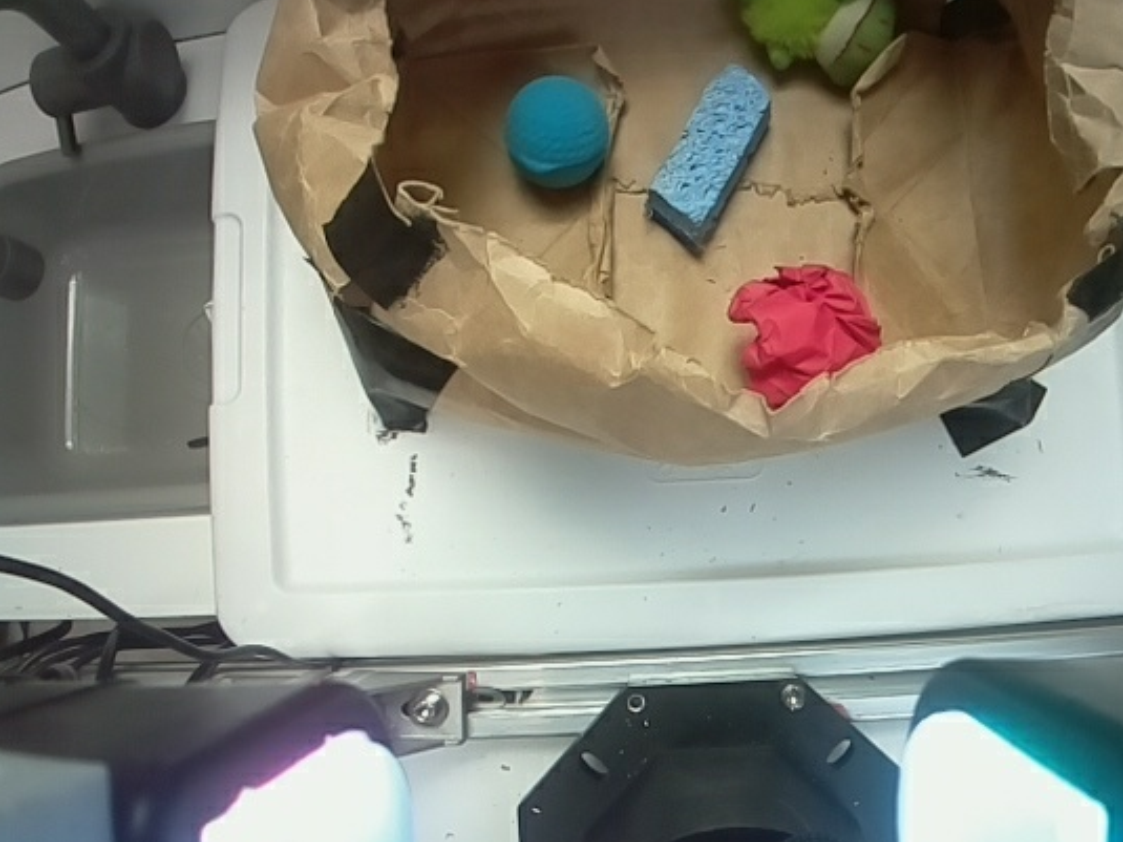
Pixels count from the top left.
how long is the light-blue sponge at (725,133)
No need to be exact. Around 7cm long.
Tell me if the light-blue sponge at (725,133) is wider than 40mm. No.
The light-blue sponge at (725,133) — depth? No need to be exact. Roughly 27cm from the viewpoint.
